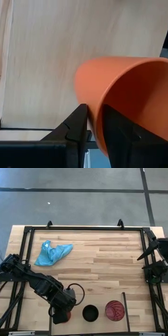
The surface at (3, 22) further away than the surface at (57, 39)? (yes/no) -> yes
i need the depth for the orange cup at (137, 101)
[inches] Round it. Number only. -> 6
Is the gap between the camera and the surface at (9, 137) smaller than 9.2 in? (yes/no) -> yes
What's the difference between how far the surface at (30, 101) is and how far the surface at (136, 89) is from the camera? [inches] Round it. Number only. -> 1
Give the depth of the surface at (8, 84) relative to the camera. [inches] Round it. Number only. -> 7
